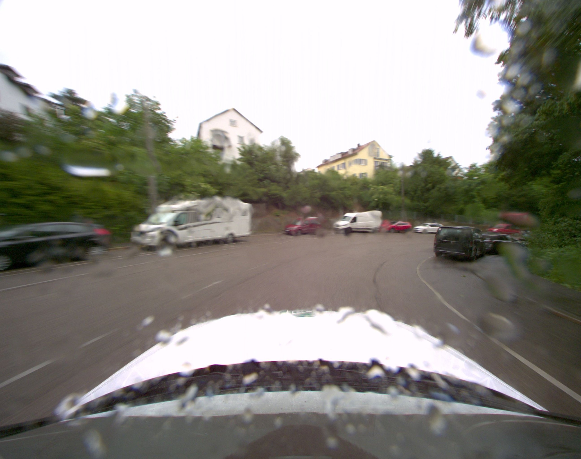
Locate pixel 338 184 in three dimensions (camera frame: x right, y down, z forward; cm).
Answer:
(677, -661, 3335)

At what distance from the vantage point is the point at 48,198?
1035cm

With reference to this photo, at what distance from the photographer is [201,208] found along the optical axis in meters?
12.7

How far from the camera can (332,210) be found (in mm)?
32845

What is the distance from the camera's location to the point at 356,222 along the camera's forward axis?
2670 cm

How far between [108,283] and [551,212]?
2004cm

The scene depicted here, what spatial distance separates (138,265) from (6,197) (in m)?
7.05

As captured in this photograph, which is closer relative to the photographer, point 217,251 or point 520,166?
point 217,251

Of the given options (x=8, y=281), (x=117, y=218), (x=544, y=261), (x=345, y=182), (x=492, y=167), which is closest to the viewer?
(x=8, y=281)

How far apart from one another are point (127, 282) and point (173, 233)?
6.41 metres

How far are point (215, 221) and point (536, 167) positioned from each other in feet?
69.8

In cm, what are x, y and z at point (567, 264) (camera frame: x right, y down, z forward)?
(866, 114, 690)

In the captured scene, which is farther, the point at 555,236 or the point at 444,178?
the point at 444,178

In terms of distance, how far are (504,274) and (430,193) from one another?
99.2ft

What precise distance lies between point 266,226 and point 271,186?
502cm

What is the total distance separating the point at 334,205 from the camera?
107ft

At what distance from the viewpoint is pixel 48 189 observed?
1049 cm

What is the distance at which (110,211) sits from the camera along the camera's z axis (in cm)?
1283

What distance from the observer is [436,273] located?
8022 mm

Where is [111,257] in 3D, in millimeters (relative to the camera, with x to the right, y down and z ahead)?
(-7617, 1212, 9038)

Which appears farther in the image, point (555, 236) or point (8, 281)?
point (555, 236)

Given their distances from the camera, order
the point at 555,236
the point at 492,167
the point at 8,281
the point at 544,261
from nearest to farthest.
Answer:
the point at 8,281, the point at 544,261, the point at 555,236, the point at 492,167

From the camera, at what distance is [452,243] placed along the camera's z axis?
1209 centimetres
